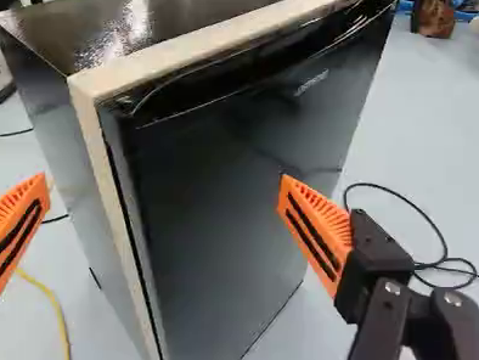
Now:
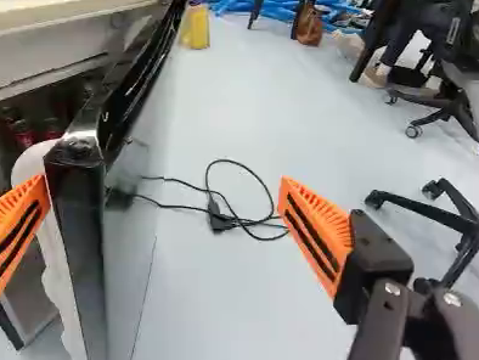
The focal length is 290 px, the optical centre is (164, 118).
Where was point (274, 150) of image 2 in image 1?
[427, 171]
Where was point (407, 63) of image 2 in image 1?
out of view
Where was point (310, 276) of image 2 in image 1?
out of view
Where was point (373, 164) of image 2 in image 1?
out of view
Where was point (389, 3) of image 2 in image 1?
out of view
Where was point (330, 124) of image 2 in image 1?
out of view
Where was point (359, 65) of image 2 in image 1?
out of view
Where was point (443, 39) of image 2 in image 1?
out of view
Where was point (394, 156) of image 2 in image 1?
out of view
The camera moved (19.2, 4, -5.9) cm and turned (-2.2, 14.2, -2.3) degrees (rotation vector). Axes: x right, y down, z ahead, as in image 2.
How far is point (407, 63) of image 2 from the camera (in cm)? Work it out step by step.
Match in image 1: out of view, so can't triangulate
Estimated depth ≈ 244.8 cm
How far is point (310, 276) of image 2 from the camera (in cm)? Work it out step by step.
Match in image 1: out of view, so can't triangulate
Estimated depth ≈ 93.5 cm
